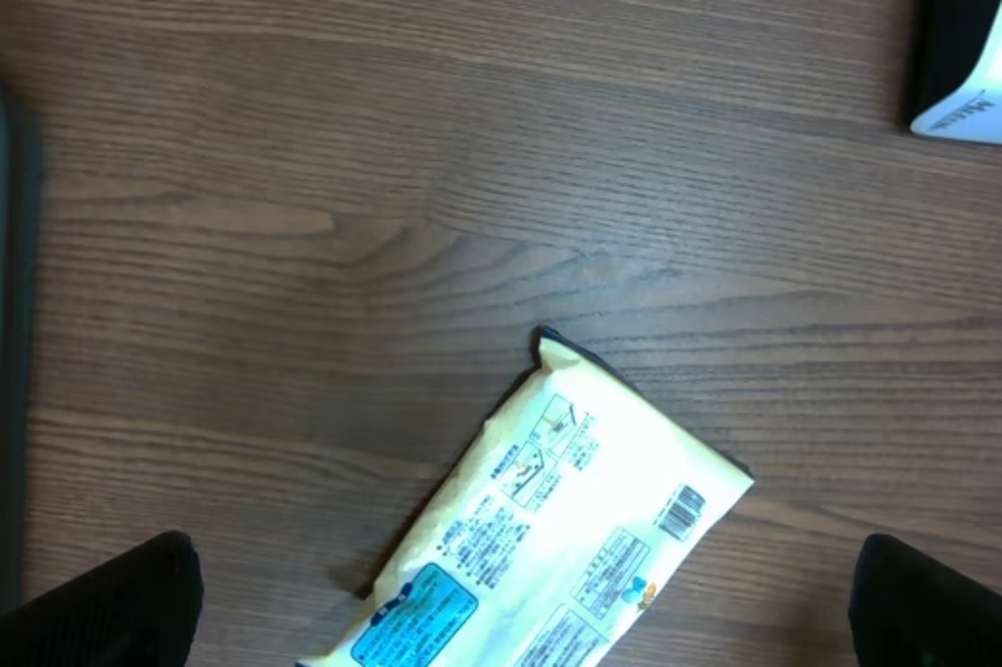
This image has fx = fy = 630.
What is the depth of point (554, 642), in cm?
30.3
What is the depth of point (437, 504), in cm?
32.9
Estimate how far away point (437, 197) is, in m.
0.332
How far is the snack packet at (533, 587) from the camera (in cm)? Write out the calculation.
Real span ≈ 11.6 cm
Opposite edges: (425, 507), (612, 645)
Span in the image = √((612 - 425)² + (645 - 507)²) = 232 px
Distance = focal length × real span / span in the image = 630 × 11.6 / 232 = 31.5 cm
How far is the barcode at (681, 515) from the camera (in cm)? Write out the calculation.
Real span ≈ 2.4 cm
Opposite edges: (671, 533), (696, 492)
Span in the image = √((696 - 671)² + (533 - 492)²) = 48 px
Distance = focal length × real span / span in the image = 630 × 2.4 / 48 = 31.5 cm
